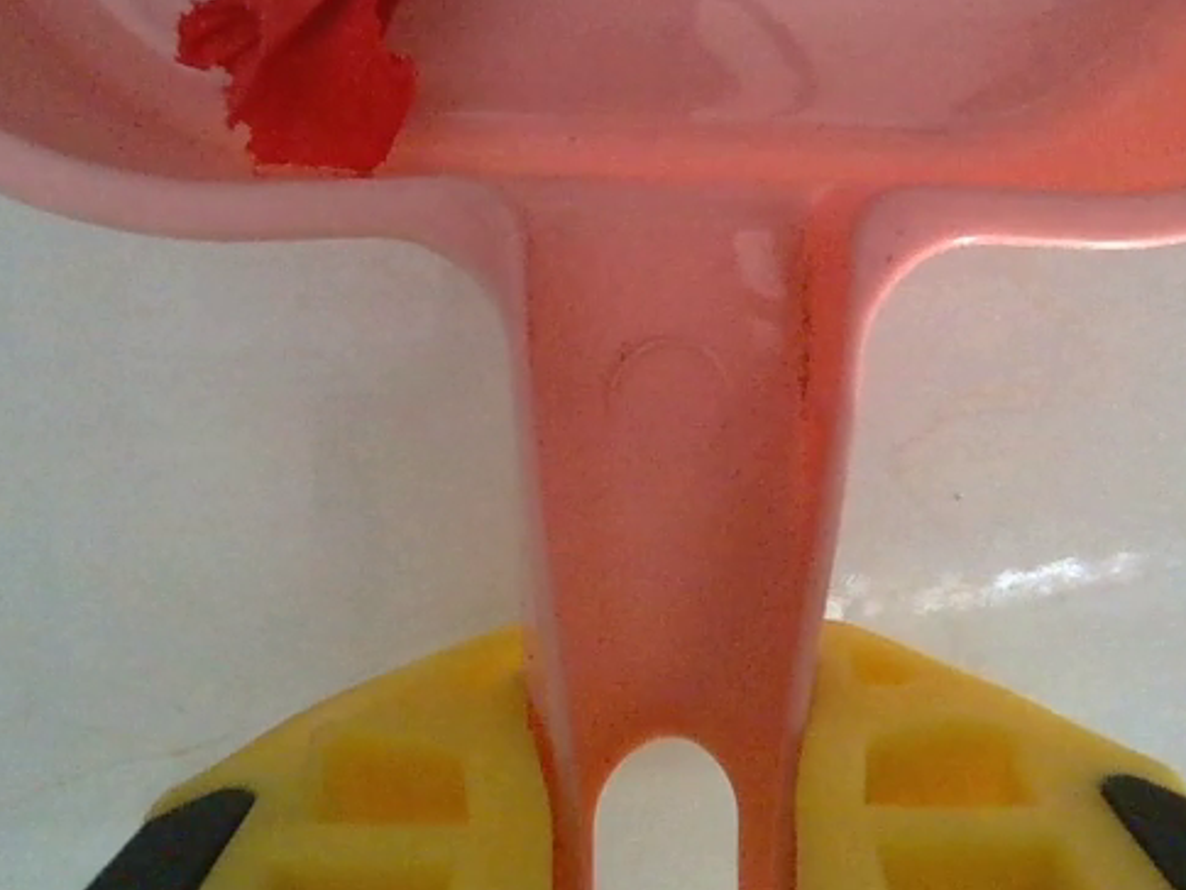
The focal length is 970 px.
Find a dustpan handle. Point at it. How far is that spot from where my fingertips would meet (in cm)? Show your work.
Where the fingertips would meet: at (677, 679), depth ≈ 9.4 cm
Dustpan handle: at (685, 321), depth ≈ 6.9 cm
Ahead = object depth − fingertip depth = 6.9 − 9.4 = -2.5 cm
Right of the fingertips ≈ 0.0 cm
Down from the fingertips ≈ -3.5 cm
Distance = √(ahead² + right² + down²) = √((-2.5)² + 0.0² + (-3.5)²) = 4.3 cm
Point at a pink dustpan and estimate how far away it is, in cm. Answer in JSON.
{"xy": [803, 15], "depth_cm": 9.5}
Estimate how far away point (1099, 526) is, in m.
0.11
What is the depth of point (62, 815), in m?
0.10
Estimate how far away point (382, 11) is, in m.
0.08
